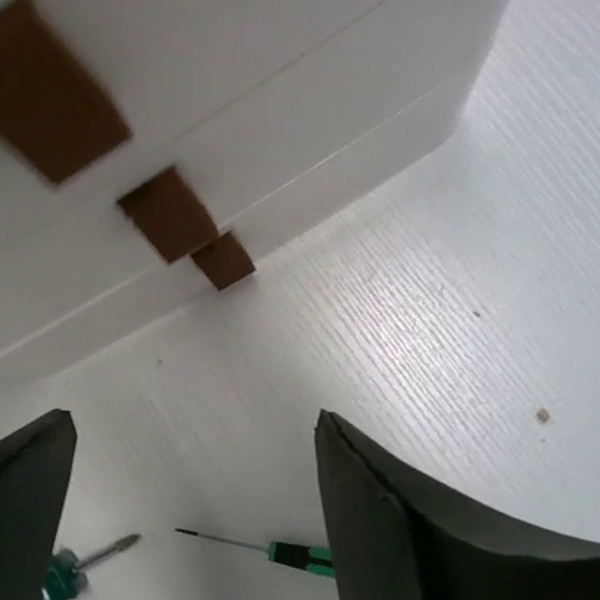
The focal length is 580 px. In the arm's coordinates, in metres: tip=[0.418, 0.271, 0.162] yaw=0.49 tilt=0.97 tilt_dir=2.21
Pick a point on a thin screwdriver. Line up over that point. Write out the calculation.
Thin screwdriver: pixel (262, 549)
Where the gripper would land: (265, 414)
Error right in the picture ≈ -0.001 m
Error up in the picture ≈ -0.068 m
Picture right, in the arm's axes = (cos(yaw), sin(yaw)) = (cos(0.49), sin(0.49)) = (0.882, 0.471)
Picture up, in the arm's axes = (-sin(yaw), cos(yaw)) = (-0.471, 0.882)
Move = error right × picture right + error up × picture up = -0.001 × (0.882, 0.471) + (-0.068) × (-0.471, 0.882) = (0.031, -0.060) m
Target = tip + move = (0.418, 0.271) + (0.031, -0.060) = (0.449, 0.211) m
Length of the move = √(0.031² + (-0.060)²) = 0.068 m
Lined up to begin with (within 0.02 m)? 0.068 ≥ 0.02, so no
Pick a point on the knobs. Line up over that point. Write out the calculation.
Knobs: pixel (168, 213)
Where the gripper would land: (265, 414)
Error right in the picture ≈ -0.015 m
Error up in the picture ≈ 0.063 m
Picture right, in the arm's axes = (cos(yaw), sin(yaw)) = (cos(0.49), sin(0.49)) = (0.882, 0.471)
Picture up, in the arm's axes = (-sin(yaw), cos(yaw)) = (-0.471, 0.882)
Move = error right × picture right + error up × picture up = -0.015 × (0.882, 0.471) + 0.063 × (-0.471, 0.882) = (-0.043, 0.049) m
Target = tip + move = (0.418, 0.271) + (-0.043, 0.049) = (0.375, 0.320) m
Length of the move = √((-0.043)² + 0.049²) = 0.065 m
Lined up to begin with (within 0.02 m)? 0.065 ≥ 0.02, so no
